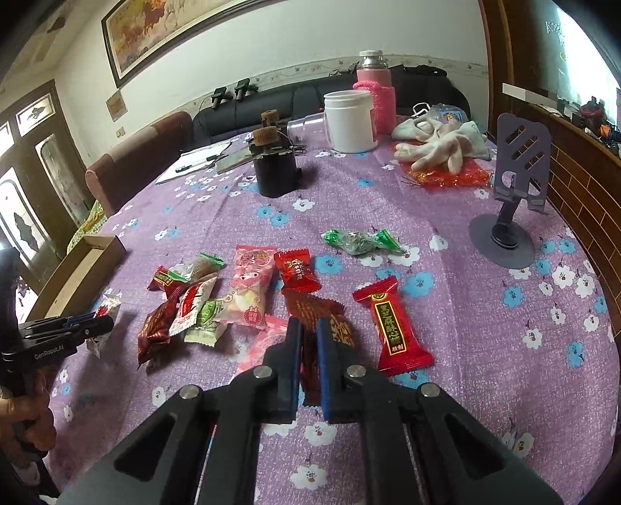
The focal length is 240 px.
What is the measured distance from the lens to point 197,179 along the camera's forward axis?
0.461 meters

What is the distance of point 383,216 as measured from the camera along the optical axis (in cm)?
22.8

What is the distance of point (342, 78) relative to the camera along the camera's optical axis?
1108 millimetres

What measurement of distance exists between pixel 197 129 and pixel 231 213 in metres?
1.547

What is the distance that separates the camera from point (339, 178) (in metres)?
0.286

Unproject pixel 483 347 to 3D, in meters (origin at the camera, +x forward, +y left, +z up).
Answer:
(0.124, -0.119, -0.059)

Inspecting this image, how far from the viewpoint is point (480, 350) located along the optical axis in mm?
123

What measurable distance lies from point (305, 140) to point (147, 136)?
4.793 feet

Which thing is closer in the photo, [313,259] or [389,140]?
[313,259]

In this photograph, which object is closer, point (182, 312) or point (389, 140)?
point (182, 312)

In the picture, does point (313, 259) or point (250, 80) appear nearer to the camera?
point (313, 259)

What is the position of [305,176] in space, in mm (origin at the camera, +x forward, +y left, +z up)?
(327, 6, 121)

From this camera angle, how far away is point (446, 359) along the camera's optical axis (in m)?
0.127

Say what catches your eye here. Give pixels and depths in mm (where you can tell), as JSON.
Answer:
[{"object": "pink sweet bag", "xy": [250, 287], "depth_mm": 183}, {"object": "white plastic tub", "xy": [349, 120], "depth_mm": 332}, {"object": "small red candy", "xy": [296, 269], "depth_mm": 192}, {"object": "grey phone stand", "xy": [509, 217], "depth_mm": 178}, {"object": "pink-wrapped flask", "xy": [374, 93]}, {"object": "dark brown snack wrapper", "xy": [314, 310], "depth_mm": 134}]

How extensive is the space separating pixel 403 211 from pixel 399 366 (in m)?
0.149

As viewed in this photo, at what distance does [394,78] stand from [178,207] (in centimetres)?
135.2

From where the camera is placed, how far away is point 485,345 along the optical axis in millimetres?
124

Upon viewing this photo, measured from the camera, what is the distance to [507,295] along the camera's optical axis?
143 millimetres
